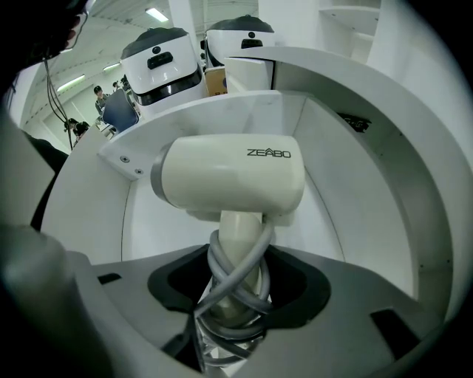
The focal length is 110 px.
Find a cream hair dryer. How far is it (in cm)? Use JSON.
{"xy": [229, 173], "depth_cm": 8.2}
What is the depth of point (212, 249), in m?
0.087
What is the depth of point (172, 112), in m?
0.094
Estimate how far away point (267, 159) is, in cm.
8.3
